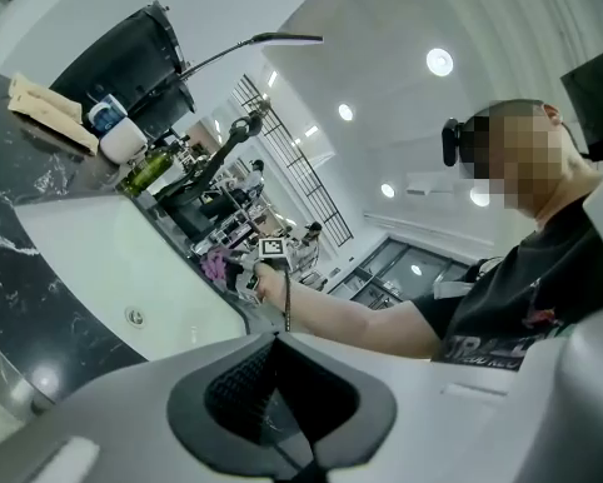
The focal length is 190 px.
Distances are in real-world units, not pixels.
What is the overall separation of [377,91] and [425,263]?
4.674 metres

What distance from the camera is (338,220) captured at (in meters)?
6.913

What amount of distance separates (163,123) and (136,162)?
1596 millimetres

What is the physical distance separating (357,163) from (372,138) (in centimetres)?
125.1

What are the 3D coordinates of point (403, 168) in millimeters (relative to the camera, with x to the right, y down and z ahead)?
(2853, -1990, 4843)

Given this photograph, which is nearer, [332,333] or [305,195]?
[332,333]

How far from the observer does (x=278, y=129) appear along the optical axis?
5.445m

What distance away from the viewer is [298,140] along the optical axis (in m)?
5.680

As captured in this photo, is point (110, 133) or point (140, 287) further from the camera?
point (110, 133)

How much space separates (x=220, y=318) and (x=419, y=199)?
236.10 inches

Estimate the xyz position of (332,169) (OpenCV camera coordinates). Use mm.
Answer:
(1089, -2463, 6308)

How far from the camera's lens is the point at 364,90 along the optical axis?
12.991 ft

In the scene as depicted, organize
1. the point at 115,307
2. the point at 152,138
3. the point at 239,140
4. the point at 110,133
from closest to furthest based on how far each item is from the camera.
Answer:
the point at 115,307
the point at 110,133
the point at 239,140
the point at 152,138

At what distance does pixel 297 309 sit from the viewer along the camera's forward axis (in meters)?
0.384

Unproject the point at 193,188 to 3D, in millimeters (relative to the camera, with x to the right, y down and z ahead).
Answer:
(-564, -285, 874)

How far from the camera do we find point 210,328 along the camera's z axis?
0.304 metres

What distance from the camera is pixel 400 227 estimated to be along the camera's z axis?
19.677ft

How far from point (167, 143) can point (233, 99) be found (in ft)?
11.507

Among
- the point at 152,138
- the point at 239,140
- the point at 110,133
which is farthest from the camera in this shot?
the point at 152,138

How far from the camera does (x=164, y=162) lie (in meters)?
0.361

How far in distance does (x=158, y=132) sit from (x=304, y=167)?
201.67 inches

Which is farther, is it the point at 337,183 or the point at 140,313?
the point at 337,183

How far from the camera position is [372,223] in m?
7.059
